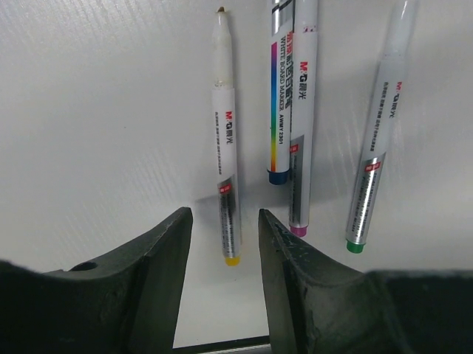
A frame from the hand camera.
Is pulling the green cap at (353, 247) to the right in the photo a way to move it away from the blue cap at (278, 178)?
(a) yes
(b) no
a

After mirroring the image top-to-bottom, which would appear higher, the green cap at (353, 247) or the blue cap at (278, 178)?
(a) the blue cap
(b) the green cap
b

